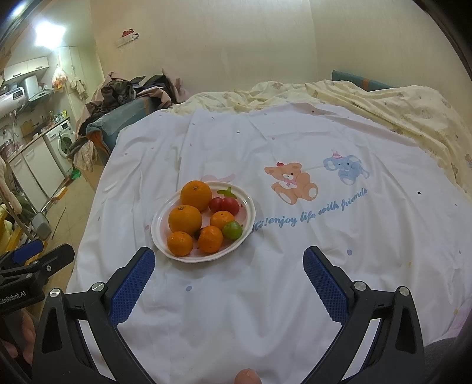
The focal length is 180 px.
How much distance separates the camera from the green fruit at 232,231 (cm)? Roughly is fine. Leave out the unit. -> 28
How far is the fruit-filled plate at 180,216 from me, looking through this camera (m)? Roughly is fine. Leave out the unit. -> 0.30
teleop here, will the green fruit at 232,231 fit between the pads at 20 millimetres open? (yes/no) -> No.
